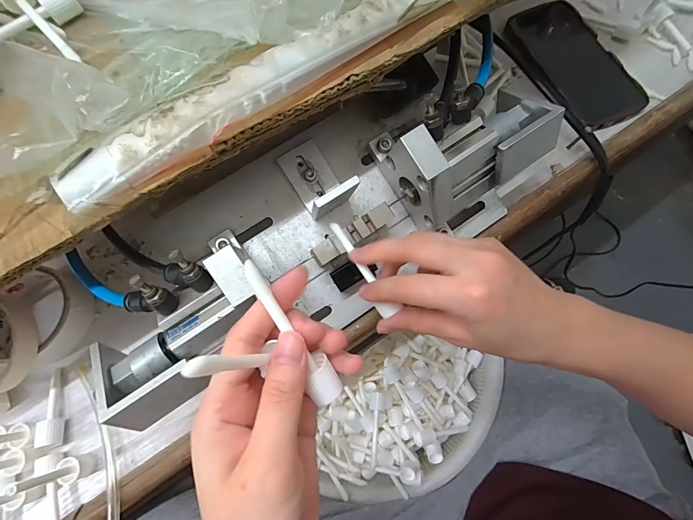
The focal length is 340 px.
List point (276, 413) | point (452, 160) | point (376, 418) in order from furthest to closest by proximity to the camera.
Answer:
1. point (376, 418)
2. point (452, 160)
3. point (276, 413)

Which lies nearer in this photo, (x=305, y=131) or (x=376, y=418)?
(x=305, y=131)

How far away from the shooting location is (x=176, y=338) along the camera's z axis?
21.8cm

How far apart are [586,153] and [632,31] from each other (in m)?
0.178

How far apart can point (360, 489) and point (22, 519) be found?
0.323 meters

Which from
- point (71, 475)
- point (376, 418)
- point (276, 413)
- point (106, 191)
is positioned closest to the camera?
point (276, 413)

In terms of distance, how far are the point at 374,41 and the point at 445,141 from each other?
0.273 feet

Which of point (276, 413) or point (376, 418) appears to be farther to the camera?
point (376, 418)

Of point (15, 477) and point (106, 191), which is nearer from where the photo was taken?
point (106, 191)

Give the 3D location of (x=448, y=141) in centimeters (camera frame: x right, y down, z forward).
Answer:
(7.4, -8.6, 25.1)

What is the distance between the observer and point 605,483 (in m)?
0.346

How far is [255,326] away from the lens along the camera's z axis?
17.0 cm

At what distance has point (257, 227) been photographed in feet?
0.952

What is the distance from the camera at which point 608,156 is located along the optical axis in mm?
346

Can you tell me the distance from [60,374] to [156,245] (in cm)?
15.6

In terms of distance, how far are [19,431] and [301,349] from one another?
28.5 centimetres

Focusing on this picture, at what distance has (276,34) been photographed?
0.203 m

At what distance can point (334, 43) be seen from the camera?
20.6 cm

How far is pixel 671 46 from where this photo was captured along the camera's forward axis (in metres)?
0.388

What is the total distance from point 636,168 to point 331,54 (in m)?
1.256

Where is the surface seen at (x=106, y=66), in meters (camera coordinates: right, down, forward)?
(-0.156, -0.126, 0.225)

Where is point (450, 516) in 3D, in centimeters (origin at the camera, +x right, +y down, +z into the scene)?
(10.9, 27.1, 36.3)

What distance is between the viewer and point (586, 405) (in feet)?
1.289
